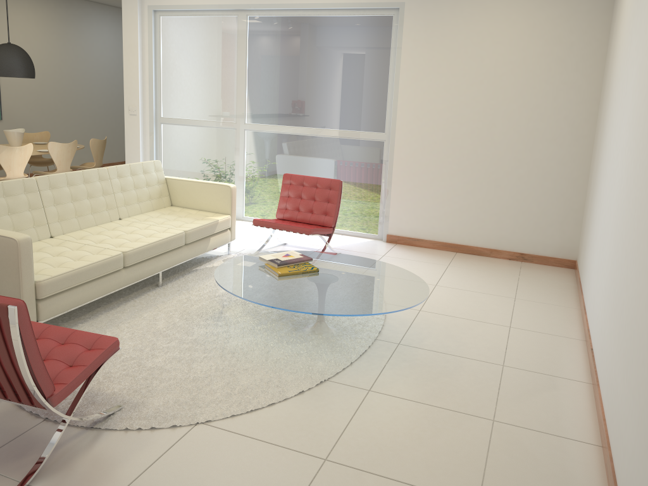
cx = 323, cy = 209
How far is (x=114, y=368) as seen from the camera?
3.35 metres

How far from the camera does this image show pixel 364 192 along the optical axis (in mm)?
6713

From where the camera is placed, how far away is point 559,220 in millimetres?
5900

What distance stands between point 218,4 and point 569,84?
4204 mm

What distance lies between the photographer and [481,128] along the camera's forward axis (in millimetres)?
6034

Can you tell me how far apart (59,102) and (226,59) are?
466 cm

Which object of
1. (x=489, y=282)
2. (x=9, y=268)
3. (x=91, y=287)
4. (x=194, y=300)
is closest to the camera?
(x=9, y=268)

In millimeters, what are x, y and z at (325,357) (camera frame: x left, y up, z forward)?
(-10, -954, 3612)

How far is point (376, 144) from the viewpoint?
6560 millimetres

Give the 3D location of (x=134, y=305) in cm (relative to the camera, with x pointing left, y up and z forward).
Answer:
(146, -74, 432)

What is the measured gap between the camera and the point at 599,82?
18.2 ft

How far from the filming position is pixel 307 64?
6.70 metres

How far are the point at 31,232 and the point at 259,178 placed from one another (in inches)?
129

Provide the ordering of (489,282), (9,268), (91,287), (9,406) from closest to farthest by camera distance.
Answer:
(9,406) < (9,268) < (91,287) < (489,282)

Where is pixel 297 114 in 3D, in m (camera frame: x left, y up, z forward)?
(0.33, 1.17, 6.87)

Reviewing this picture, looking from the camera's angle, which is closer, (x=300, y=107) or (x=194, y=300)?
(x=194, y=300)

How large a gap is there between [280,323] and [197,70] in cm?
432

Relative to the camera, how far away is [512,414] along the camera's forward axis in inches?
122

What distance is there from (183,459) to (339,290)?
1.50 meters

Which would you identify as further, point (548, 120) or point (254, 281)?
point (548, 120)

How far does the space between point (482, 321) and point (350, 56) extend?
3.52m

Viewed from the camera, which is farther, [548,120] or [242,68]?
[242,68]

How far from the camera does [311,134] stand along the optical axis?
6834 mm
